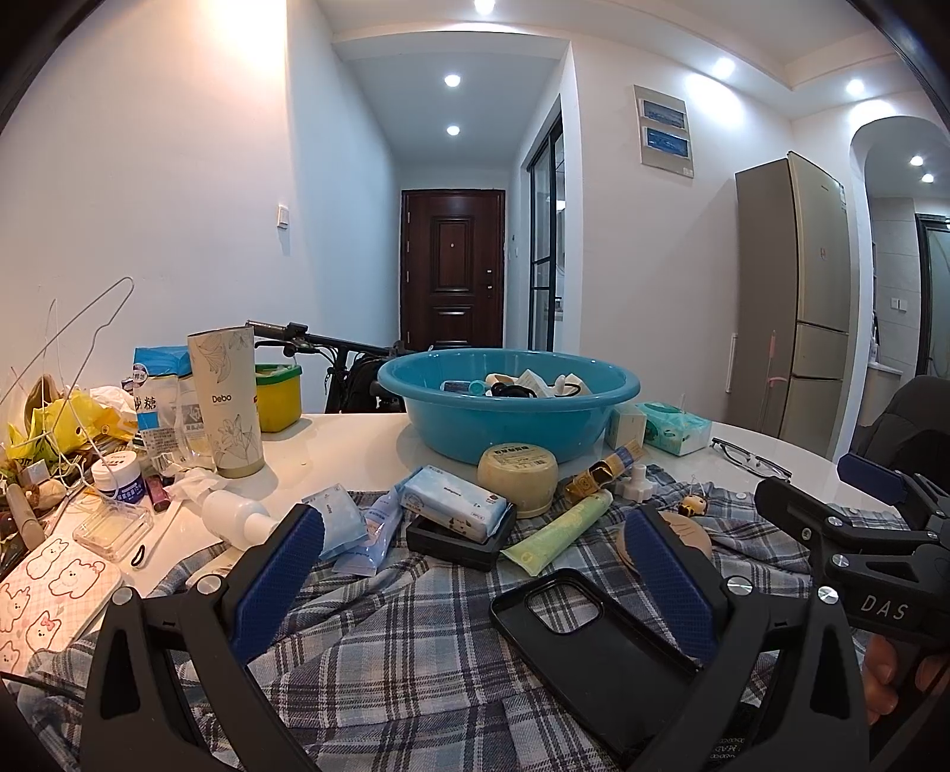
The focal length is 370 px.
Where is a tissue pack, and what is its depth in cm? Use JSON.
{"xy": [446, 499], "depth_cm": 27.0}
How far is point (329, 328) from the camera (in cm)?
184.9
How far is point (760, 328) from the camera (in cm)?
138.4
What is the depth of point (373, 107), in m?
2.081
